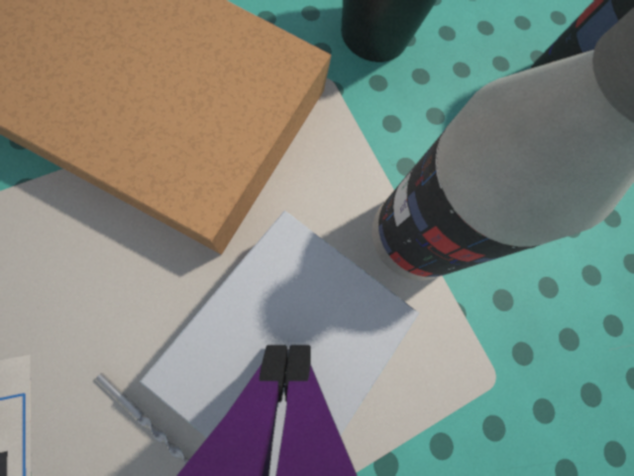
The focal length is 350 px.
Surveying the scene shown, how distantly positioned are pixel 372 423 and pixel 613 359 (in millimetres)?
160

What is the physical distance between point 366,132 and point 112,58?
0.157 m

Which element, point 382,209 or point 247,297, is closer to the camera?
point 247,297

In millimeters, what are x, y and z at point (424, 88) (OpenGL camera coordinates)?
(78, 109, -255)

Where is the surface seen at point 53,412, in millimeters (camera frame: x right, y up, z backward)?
(-136, -90, -181)

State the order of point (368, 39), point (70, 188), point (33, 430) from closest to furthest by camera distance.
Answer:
point (33, 430) → point (70, 188) → point (368, 39)

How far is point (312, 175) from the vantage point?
0.748 feet

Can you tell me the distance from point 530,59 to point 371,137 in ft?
0.490

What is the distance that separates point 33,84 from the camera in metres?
0.186

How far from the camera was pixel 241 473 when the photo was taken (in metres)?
0.085

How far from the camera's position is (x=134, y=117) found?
18.8 centimetres

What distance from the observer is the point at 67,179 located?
211 millimetres

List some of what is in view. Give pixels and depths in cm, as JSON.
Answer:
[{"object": "box", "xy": [286, 311], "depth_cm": 16.7}, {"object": "bottle", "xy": [518, 165], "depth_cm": 10.1}]

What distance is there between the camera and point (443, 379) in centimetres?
20.5

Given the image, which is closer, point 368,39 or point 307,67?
point 307,67

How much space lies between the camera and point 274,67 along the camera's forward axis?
20.4 centimetres

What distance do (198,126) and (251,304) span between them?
101mm

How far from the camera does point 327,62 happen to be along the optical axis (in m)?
0.213
